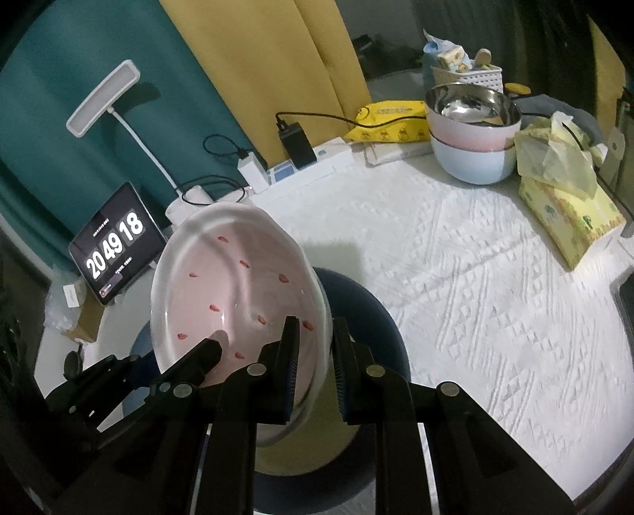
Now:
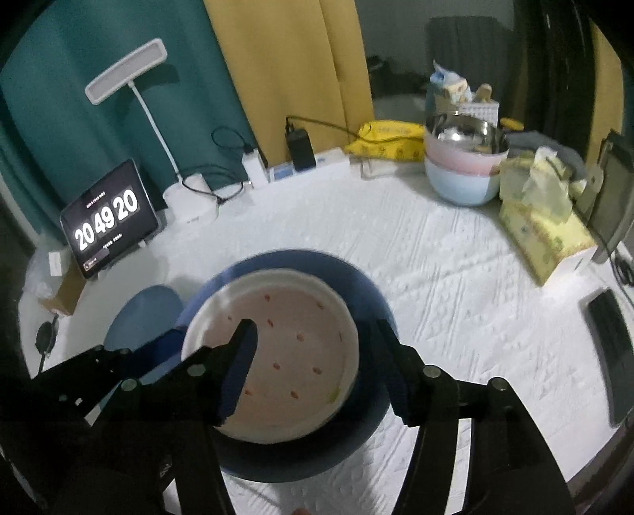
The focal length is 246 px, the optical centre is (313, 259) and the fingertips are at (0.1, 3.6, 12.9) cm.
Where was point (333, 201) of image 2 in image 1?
[339, 197]
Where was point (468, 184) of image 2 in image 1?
[482, 161]
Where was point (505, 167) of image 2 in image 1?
[520, 139]
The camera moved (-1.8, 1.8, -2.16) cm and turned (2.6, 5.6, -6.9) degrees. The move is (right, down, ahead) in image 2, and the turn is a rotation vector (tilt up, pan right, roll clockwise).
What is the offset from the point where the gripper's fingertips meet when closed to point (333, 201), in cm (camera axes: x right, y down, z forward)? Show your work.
Same point in image 1: (339, 197)
Lens distortion: small
Corrected for the turn = (339, 197) rotated by (-2.6, -5.6, 6.9) degrees = (321, 211)
Shift in x = 321 - 333 = -12 px
Pixels from centre = 321 - 313 = 8 px
Depth = (focal length · move right - pixels from centre · move ahead) / shift = (246 · (-1.8) - 8 · (-2.16)) / (-12) = (-442.8 - (-17.28)) / (-12) = -425.52 / (-12) = 35.5 cm
Right of the camera = (x - centre x) · depth / focal length = (333 - 313) · 35.5 / 246 = 2.9 cm
Down from the camera = (y - centre y) · depth / focal length = (201 - 259) · 35.5 / 246 = -8.4 cm
From the fingertips = (right, down, depth) - fingertips = (2.9, -8.4, 35.5) - (0.1, 3.6, 12.9) = (2.8, -12.0, 22.6) cm
Between the fingers? no
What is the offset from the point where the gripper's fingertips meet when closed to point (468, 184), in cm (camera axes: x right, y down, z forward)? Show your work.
Same point in image 1: (482, 161)
Lens distortion: large, but it has little effect on this depth
Corrected for the turn = (482, 161) rotated by (-2.6, -5.6, 6.9) degrees = (456, 197)
Shift in y = 197 - 184 = 13 px
Pixels from centre = 197 - 259 = -62 px
Depth = (focal length · move down - pixels from centre · move ahead) / shift = (246 · 1.8 - (-62) · (-2.16)) / 13 = (442.8 - 133.92) / 13 = 308.88 / 13 = 23.8 cm
Right of the camera ≈ 18.3 cm
Down from the camera ≈ -8.9 cm
From the fingertips = (right, down, depth) - fingertips = (18.3, -8.9, 23.8) - (0.1, 3.6, 12.9) = (18.2, -12.5, 10.9) cm
Between the fingers? no
